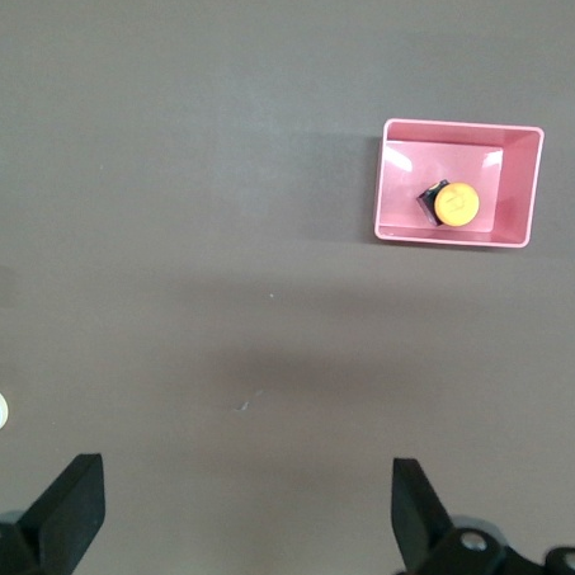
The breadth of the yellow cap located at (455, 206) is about 4.0 cm.
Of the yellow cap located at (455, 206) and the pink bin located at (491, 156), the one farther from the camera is the pink bin.
